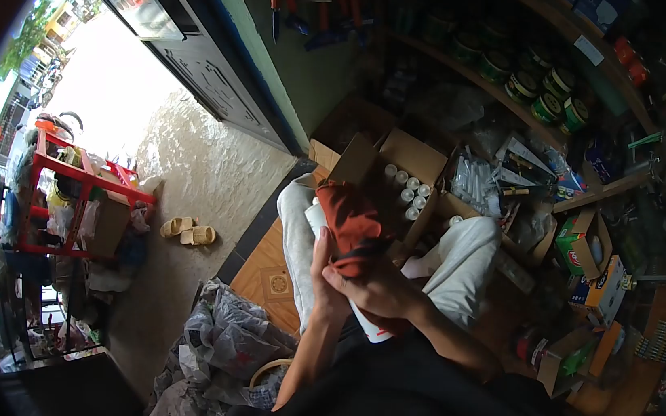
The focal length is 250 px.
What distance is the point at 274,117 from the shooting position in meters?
0.862

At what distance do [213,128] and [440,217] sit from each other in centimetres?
132.4

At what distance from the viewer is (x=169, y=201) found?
127.1 centimetres

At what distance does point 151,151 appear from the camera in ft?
4.390

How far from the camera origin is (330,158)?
953 mm

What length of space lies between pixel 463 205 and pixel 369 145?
0.424 meters

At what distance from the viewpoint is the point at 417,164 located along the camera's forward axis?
33.94 inches

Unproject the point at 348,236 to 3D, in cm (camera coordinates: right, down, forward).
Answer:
(1.9, 3.4, 30.1)

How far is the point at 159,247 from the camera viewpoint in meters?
1.186

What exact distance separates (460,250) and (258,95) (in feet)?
2.499

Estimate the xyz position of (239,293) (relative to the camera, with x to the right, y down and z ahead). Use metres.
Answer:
(-0.446, 0.400, 1.070)

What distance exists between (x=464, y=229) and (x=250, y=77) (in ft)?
2.542

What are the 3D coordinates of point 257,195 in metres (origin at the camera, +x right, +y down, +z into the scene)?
(-0.381, -0.068, 1.211)

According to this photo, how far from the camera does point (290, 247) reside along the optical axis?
58.1 centimetres

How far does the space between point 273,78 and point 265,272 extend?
0.828m

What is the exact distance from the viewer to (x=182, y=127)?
1346mm

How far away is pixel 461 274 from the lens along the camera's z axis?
554 millimetres

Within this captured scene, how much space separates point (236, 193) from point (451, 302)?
3.640ft
